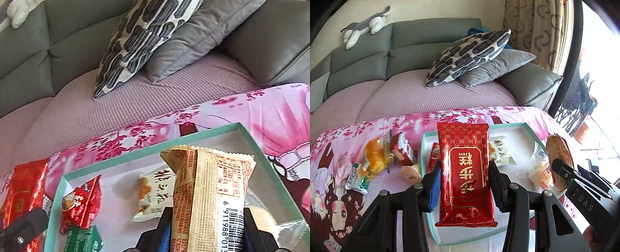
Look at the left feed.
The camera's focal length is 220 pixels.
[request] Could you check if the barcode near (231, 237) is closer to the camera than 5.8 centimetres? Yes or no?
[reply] No
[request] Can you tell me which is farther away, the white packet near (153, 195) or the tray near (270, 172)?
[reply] The white packet
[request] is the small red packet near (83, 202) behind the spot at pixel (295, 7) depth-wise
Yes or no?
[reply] No
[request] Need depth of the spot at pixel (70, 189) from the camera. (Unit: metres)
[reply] 0.323 metres
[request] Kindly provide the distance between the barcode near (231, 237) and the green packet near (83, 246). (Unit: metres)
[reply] 0.188 metres
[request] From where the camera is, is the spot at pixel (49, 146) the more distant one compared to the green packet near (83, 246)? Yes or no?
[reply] Yes
